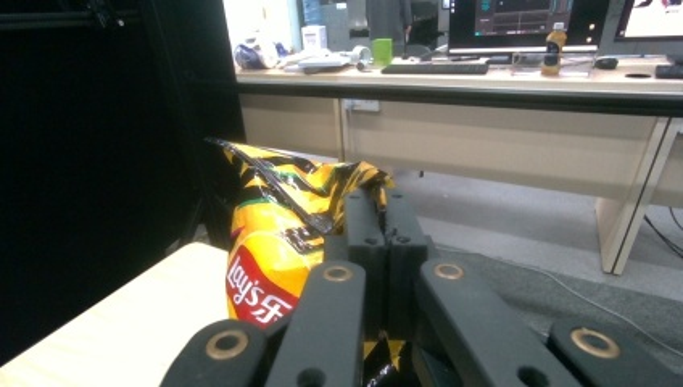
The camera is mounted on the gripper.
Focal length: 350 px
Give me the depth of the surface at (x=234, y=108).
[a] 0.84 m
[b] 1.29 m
[b] 1.29 m
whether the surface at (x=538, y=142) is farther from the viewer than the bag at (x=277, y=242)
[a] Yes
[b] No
[a] Yes
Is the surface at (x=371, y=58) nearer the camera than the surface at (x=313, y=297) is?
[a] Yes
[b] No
[b] No
